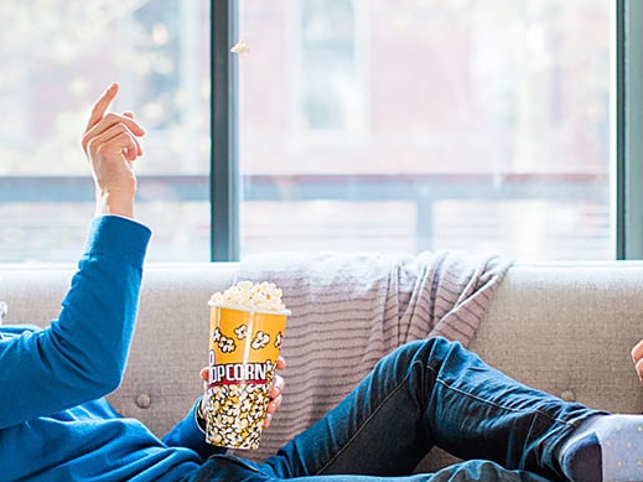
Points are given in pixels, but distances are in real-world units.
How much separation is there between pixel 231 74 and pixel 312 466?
134 cm

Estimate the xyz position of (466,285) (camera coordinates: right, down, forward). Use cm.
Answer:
(27, 8, 214)

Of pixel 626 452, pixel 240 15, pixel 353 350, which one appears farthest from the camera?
pixel 240 15

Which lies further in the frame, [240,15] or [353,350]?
[240,15]

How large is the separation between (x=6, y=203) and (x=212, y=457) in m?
1.59

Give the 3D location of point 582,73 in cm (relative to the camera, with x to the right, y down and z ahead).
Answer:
(71, -45, 309)

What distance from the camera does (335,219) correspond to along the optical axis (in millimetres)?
3248

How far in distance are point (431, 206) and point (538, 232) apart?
0.31 metres

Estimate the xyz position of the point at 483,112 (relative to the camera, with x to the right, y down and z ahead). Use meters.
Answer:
(0.46, -0.37, 3.29)

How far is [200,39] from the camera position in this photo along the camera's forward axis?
305cm

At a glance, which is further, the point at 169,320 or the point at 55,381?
the point at 169,320

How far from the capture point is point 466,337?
207 cm

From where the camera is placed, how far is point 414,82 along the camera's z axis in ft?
11.1

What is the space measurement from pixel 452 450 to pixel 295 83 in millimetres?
1848

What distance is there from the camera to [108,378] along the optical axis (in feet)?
5.27

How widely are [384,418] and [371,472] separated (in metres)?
0.09

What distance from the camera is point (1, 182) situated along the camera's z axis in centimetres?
314

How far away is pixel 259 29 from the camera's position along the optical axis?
3355mm

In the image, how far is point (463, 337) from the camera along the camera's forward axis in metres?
2.07

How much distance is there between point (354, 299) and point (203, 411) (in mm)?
497

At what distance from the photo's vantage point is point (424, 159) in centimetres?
330

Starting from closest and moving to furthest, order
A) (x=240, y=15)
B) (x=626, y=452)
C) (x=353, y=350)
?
(x=626, y=452), (x=353, y=350), (x=240, y=15)

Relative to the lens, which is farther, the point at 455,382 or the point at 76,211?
the point at 76,211
